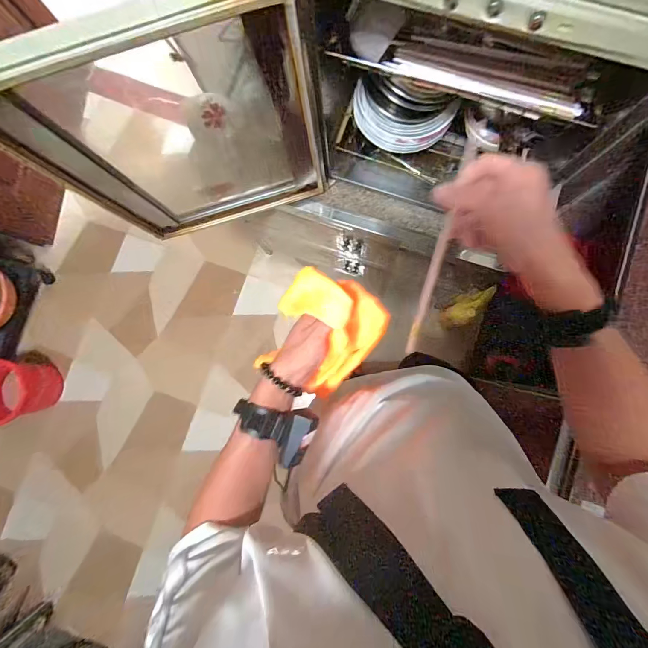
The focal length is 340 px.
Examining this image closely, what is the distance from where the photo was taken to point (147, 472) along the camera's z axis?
1574mm

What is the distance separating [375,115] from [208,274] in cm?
110.7

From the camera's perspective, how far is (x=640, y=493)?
277 mm

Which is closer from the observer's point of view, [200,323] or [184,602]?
[184,602]

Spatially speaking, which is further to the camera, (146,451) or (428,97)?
(146,451)

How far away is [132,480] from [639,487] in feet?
5.83

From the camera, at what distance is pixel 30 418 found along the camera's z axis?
158.9 centimetres

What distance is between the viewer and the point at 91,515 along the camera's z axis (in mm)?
1462

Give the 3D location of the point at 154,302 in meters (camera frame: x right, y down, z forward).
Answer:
(-0.757, -0.105, 1.509)

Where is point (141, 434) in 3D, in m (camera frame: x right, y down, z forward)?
(-0.826, 0.493, 1.562)

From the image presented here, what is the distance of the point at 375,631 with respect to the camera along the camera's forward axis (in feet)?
0.64

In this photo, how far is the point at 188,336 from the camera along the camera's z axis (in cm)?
157.2

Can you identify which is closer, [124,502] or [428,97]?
[428,97]

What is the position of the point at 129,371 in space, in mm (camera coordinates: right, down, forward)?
(-858, 204, 1509)

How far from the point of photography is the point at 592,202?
0.80 meters

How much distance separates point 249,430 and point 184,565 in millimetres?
139

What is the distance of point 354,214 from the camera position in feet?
2.75

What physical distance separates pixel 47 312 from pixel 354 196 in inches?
56.54

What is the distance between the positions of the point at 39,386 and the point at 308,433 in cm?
166.3

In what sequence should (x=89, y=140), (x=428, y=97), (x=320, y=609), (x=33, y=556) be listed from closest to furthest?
(x=320, y=609) → (x=428, y=97) → (x=33, y=556) → (x=89, y=140)

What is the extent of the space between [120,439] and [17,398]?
43.7cm

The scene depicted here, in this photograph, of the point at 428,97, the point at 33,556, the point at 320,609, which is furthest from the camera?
the point at 33,556

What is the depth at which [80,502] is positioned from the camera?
1.45 m
